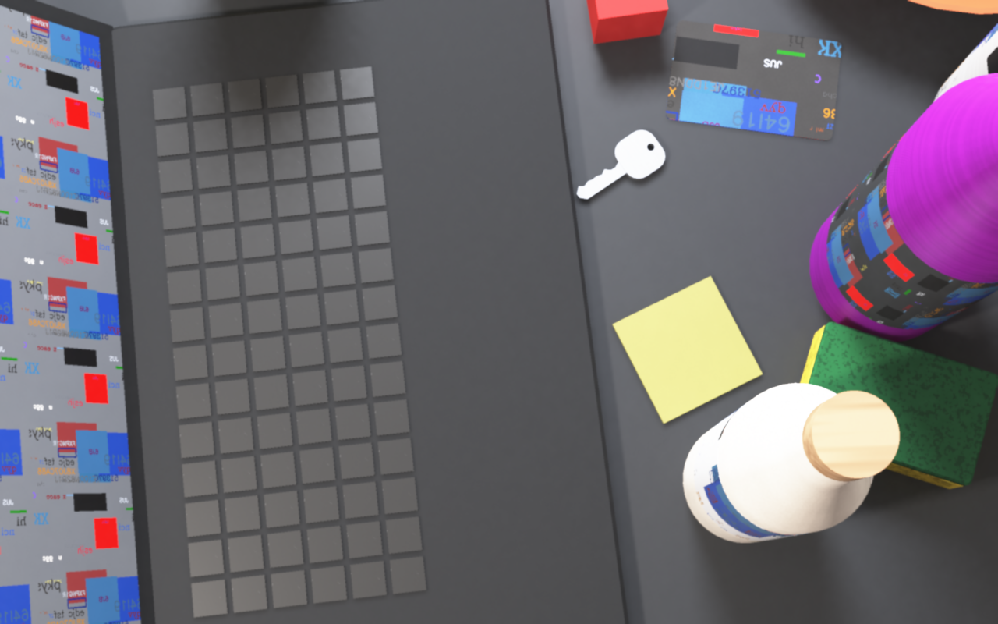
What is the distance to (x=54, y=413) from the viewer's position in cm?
69.1

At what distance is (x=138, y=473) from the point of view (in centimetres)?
72.9

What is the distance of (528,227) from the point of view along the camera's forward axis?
2.479 ft

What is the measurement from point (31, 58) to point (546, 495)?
32.3 cm

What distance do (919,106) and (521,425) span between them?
265 mm

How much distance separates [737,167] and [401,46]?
183 millimetres

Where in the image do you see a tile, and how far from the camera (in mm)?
(687, 349), 755 mm

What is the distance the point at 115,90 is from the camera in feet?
2.514

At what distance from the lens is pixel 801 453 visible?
542mm

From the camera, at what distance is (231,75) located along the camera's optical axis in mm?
769

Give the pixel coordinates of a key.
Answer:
(628, 163)

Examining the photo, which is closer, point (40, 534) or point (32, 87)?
point (40, 534)

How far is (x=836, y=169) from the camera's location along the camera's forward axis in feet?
2.540

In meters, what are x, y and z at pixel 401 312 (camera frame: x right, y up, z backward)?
(-0.048, 0.000, -0.747)

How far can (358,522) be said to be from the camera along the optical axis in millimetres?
729

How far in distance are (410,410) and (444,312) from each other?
5.1 centimetres

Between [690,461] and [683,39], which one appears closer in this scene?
[690,461]

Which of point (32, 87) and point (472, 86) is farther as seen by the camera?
point (472, 86)

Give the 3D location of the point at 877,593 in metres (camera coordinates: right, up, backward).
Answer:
(0.184, -0.137, -0.736)
